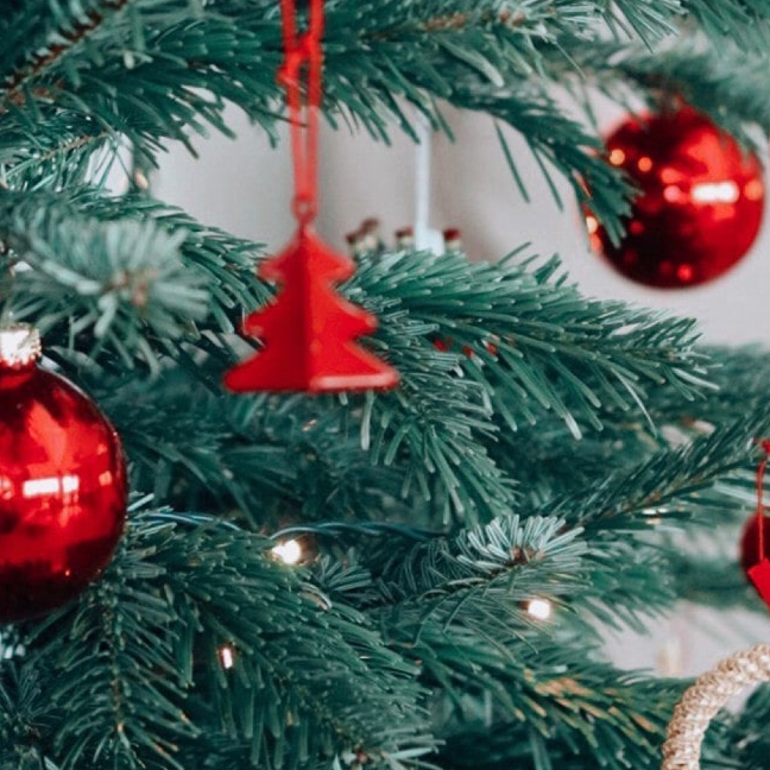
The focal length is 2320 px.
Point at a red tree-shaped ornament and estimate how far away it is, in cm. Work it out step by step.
Position in the image: (309, 327)
Edges: (301, 227), (315, 390)
Span in the image = sqrt((315 - 301)^2 + (390 - 227)^2) = 164 px
Actual span: about 3.7 cm
Distance from the camera = focal length * actual span / span in the image = 2320 * 3.7 / 164 = 52.3 cm
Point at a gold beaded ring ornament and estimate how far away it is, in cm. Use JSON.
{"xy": [713, 704], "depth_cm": 64.4}
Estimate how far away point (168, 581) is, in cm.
59.6
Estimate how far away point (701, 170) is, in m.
0.858
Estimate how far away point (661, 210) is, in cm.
85.7
